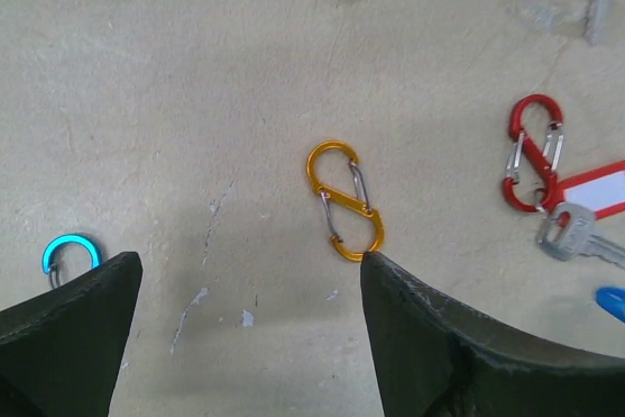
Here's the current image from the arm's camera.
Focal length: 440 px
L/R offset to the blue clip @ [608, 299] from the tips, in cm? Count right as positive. +15.6
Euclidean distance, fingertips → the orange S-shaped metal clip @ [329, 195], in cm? 5.0
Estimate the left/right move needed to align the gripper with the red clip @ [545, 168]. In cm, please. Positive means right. +12.6
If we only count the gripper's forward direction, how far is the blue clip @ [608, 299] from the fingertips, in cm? 1.0
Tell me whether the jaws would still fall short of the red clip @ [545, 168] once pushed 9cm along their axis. No.
